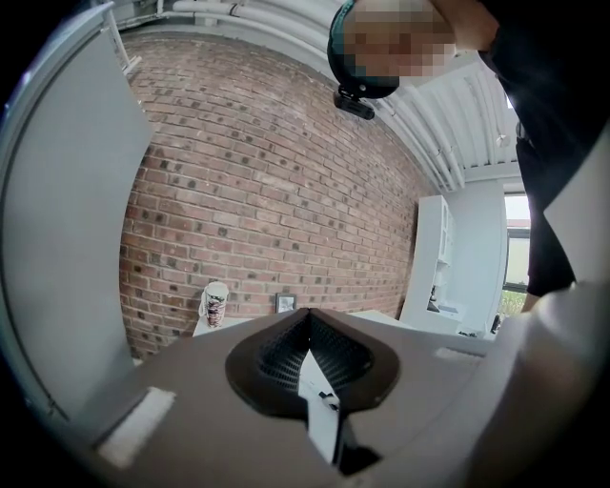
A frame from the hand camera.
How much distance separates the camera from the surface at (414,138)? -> 110.7 centimetres
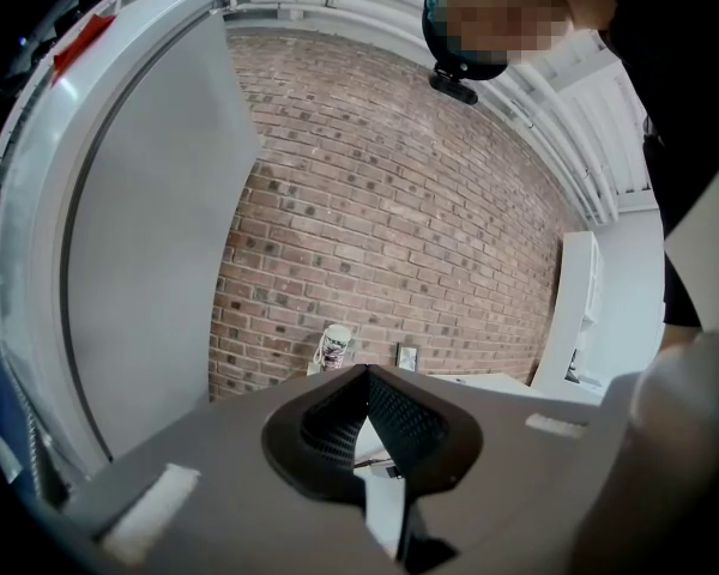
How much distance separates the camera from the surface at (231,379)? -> 61.3 centimetres
